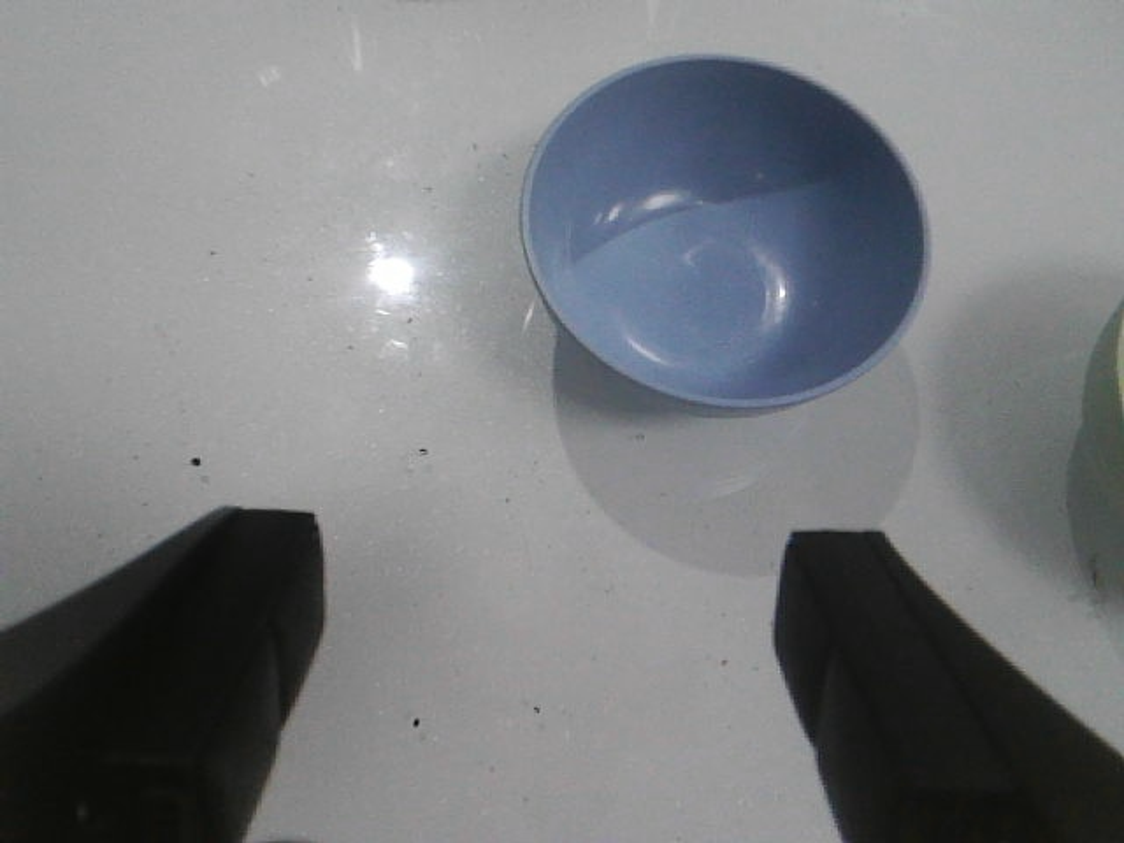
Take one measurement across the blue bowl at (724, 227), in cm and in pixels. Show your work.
Real size ≈ 13.2 cm
Opposite edges: (542, 140), (906, 322)
Apparent size = √((906 − 542)² + (322 − 140)²) = 407 px
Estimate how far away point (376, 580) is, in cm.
28.5
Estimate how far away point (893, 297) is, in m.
0.28
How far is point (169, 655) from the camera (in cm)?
8.1
